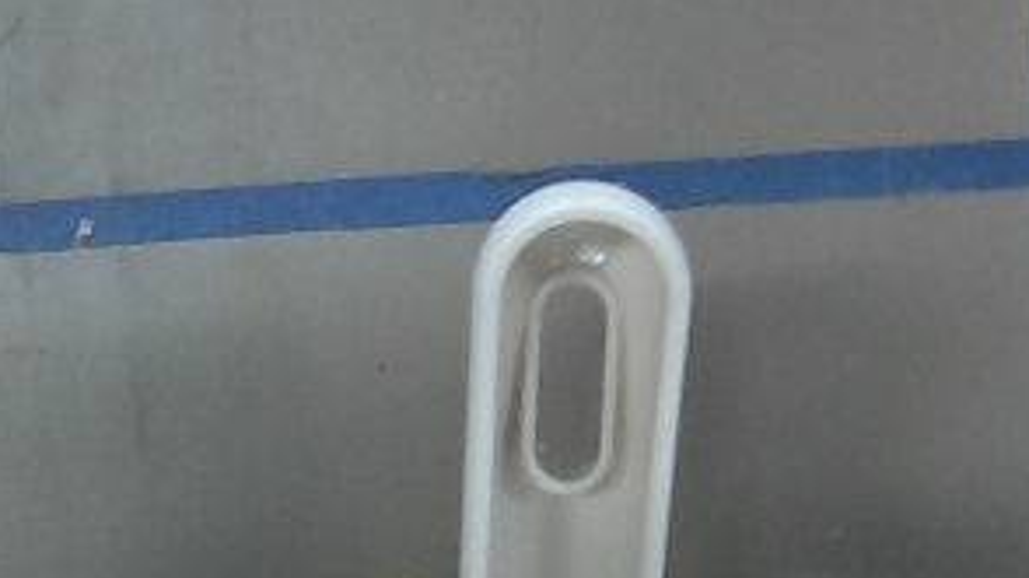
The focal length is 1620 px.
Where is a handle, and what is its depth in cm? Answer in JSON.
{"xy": [582, 267], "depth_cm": 32.2}
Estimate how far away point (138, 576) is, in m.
0.325
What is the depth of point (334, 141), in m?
0.322
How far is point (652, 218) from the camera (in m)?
0.320
